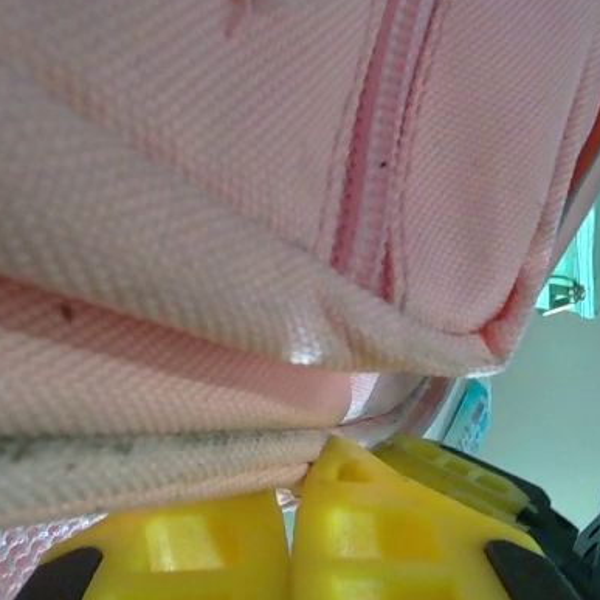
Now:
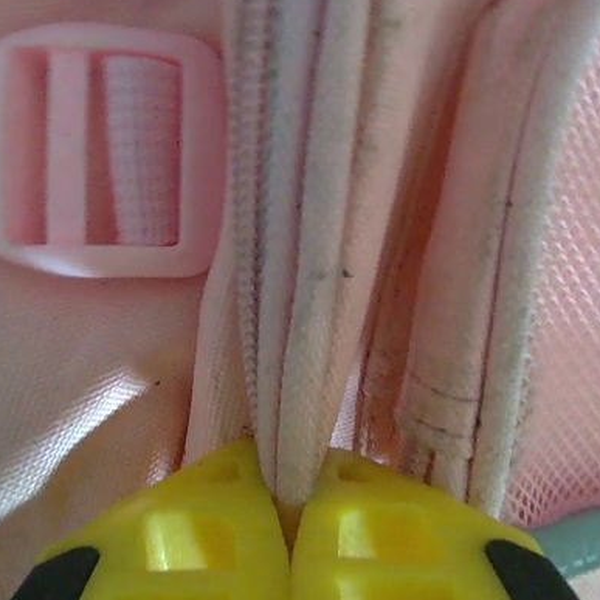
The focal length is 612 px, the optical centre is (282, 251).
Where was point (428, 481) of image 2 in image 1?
moved
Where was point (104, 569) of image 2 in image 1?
on the gripper
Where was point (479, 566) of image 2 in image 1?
on the gripper
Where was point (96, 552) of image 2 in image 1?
on the gripper
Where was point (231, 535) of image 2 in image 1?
on the gripper
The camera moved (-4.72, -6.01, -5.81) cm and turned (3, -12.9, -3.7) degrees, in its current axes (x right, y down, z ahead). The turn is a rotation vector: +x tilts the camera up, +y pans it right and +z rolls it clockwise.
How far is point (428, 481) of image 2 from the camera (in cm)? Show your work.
Same point in image 1: it moved, so can't triangulate
Depth ≈ 8.6 cm
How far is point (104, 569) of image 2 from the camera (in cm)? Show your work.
Same point in image 1: it moves with the camera, so can't triangulate
Depth ≈ 6.0 cm
